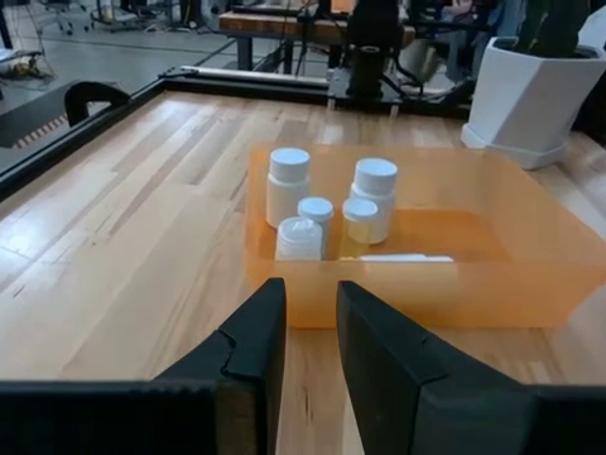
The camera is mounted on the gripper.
Seen from the camera, the point at (236, 84) lies at a depth of 76.3 cm.
The point at (94, 168) and the point at (27, 89) sit about 392.5 cm from each other.
The distance from the camera to the point at (94, 168) is 47.8 cm.
The range from the camera to the point at (72, 143) is 51.3 cm.
Measured point to point, the point at (210, 297) and the point at (236, 84) are 55.6 cm apart.
From the camera's viewpoint, the closer of the point at (217, 159) and the point at (210, 297) is the point at (210, 297).
From where the picture was taken, the point at (532, 253) is about 36.1 cm away.
The point at (27, 89) has a depth from the camera of 349.6 cm.
